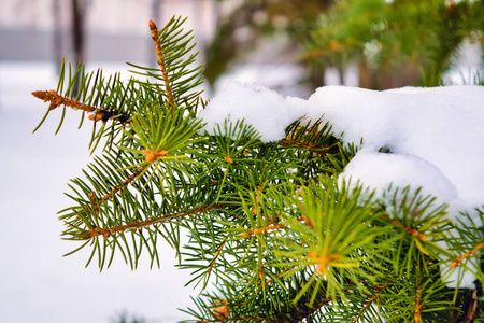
The direct distance between the evergreen branch seen at (x=143, y=223) and the dark brown stem segment seen at (x=79, y=106) works out to 10 cm.
